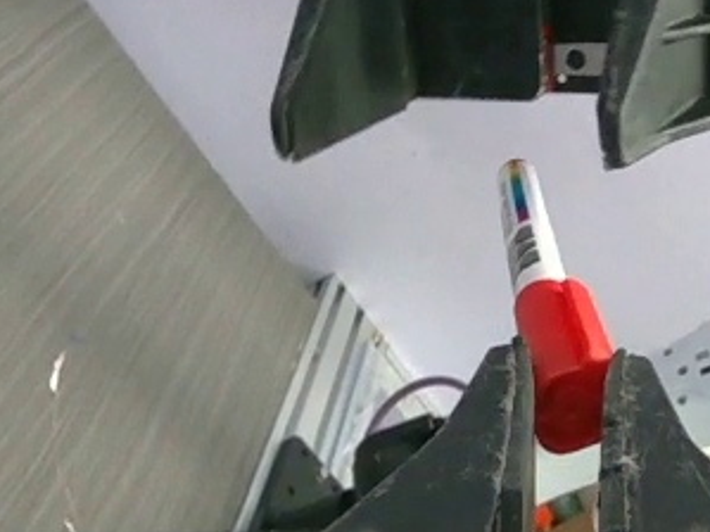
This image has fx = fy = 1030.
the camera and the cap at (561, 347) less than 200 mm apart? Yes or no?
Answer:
yes
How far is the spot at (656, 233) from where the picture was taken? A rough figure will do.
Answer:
871 mm
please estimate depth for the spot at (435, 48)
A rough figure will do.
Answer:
298 mm
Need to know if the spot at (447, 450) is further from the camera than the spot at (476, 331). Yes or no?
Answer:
no
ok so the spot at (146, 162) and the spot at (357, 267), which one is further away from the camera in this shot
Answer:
the spot at (357, 267)
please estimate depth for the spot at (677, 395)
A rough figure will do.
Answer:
566 mm
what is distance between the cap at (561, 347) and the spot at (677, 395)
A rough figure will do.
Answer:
456 mm
